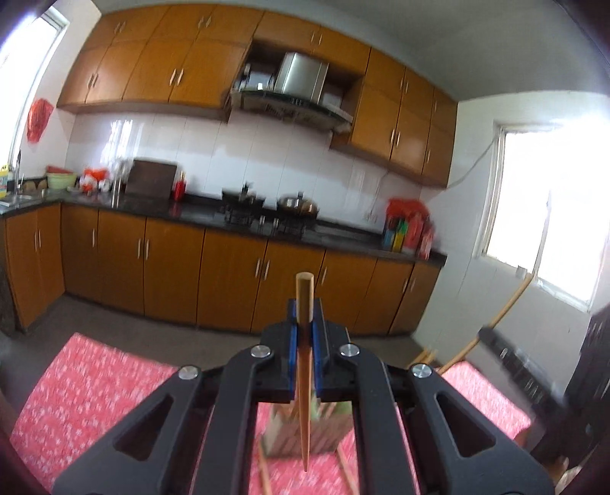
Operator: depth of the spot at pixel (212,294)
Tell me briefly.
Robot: The spot at pixel (212,294) lies at roughly 1.42 metres from the camera.
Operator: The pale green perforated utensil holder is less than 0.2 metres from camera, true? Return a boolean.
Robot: false
